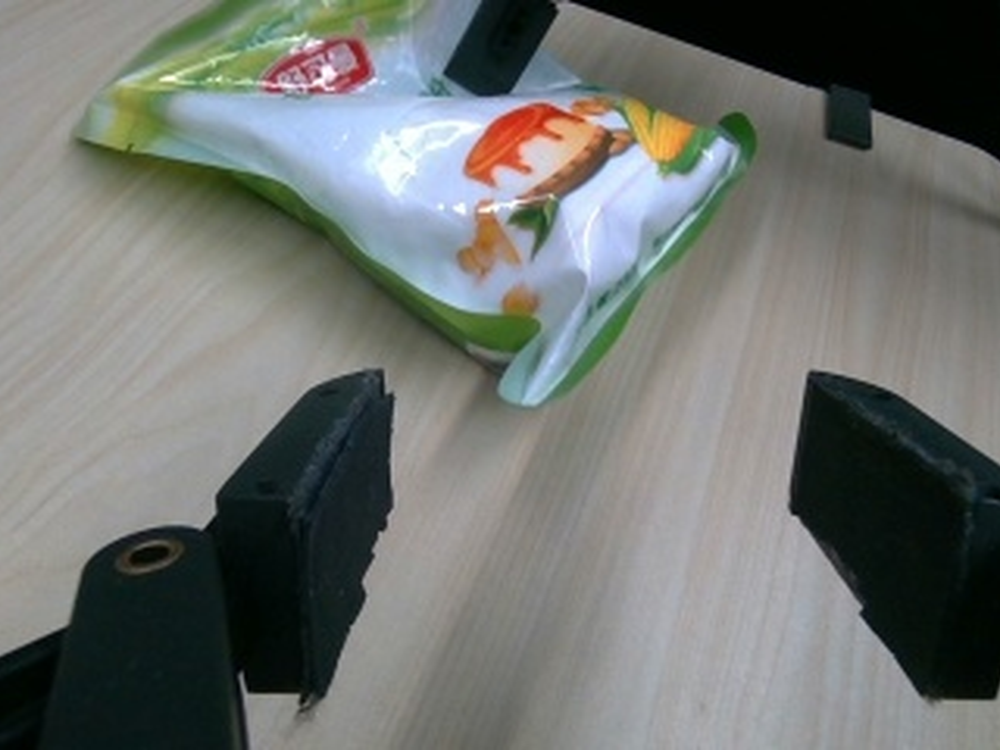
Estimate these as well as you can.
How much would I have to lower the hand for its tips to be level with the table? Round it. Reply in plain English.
The tips are 7 centimetres up.
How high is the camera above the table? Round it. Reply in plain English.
It's 17 centimetres up.
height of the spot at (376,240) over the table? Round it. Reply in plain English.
Its height is 3 centimetres.
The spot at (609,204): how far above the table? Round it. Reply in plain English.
Its height is 5 centimetres.
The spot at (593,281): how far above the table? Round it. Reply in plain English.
Its height is 4 centimetres.
